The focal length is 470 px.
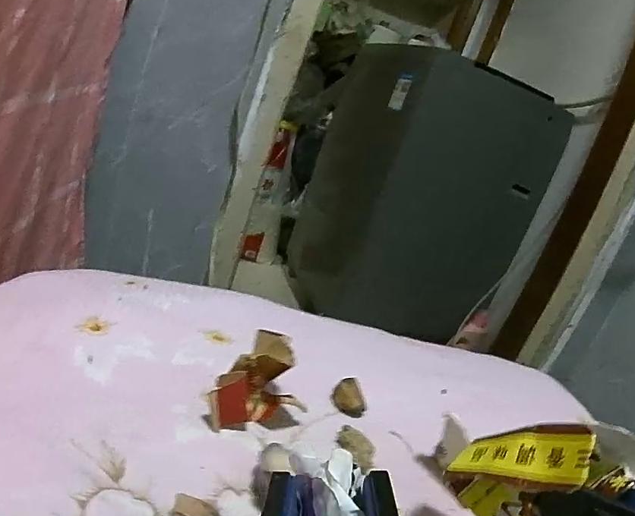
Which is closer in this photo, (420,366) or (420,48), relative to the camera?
(420,366)

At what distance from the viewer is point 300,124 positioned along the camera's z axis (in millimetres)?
1654

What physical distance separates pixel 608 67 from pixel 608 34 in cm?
13.4

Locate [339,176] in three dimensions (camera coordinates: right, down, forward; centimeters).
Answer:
(6.4, -24.1, 135.1)

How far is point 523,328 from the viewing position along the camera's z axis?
999mm

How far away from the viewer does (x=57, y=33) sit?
294mm

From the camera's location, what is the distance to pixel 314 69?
5.094ft

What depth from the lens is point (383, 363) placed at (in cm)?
29.5

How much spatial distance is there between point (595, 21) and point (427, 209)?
0.886 m

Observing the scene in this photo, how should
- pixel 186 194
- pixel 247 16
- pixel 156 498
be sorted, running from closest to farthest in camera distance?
1. pixel 156 498
2. pixel 247 16
3. pixel 186 194

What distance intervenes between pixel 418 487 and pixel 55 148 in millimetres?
408

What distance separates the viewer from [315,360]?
26.9 cm

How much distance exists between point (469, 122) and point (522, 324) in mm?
505

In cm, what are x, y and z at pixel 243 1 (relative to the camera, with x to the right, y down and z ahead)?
(-9.8, -35.6, 56.3)

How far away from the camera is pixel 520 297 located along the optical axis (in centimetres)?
103.2

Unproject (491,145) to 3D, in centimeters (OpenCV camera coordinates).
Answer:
(43.5, -30.7, 112.1)

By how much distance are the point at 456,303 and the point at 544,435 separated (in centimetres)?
120.4

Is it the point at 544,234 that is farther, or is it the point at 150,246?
the point at 544,234

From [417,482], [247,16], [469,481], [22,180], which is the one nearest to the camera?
[469,481]

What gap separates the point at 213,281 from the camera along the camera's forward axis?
729 mm

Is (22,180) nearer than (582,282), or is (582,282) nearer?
(22,180)

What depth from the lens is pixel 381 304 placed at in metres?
1.257

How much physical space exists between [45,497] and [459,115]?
1.124 m
